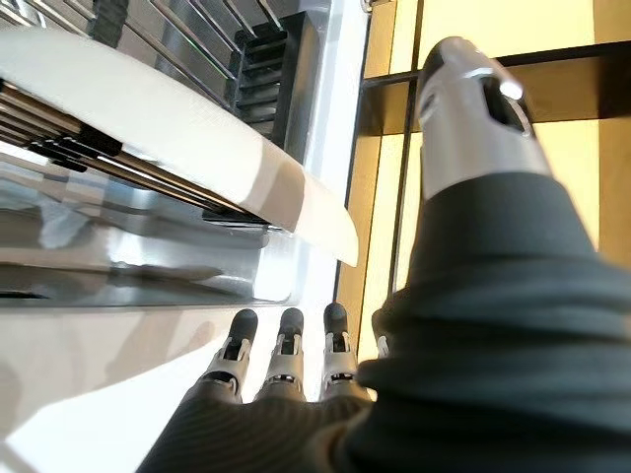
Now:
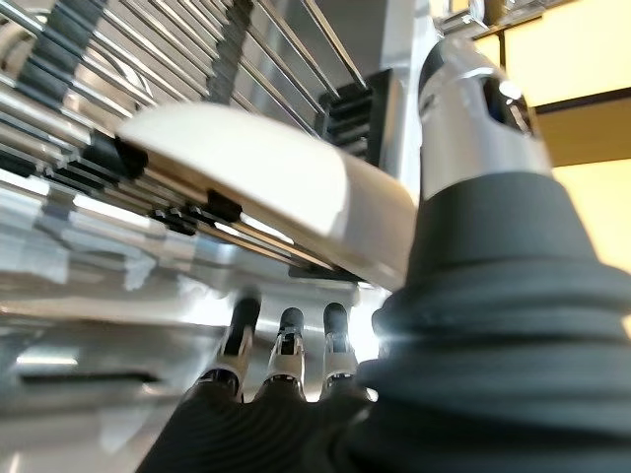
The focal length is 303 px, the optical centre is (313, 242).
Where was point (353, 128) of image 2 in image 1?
[269, 72]
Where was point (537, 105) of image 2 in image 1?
hidden
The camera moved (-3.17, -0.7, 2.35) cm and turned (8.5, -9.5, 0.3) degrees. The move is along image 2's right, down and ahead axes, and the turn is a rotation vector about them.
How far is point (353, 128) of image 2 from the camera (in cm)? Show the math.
Match in image 1: (269, 72)
Lens distortion: small
With the camera's turn undone = (269, 72) rotated by (-8.5, 9.5, -0.3) degrees = (320, 128)
Parallax in x = 320 - 353 = -33 px
Pixels from centre = 320 - 313 = 7 px
Depth = (focal length · move right - pixels from centre · move ahead) / parallax = (303 · (-3.17) - 7 · 2.35) / (-33) = (-960.51 - 16.45) / (-33) = -976.96 / (-33) = 29.6 cm
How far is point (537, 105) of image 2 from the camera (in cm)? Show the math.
Match in image 1: hidden, so can't triangulate
Estimated depth ≈ 33.3 cm
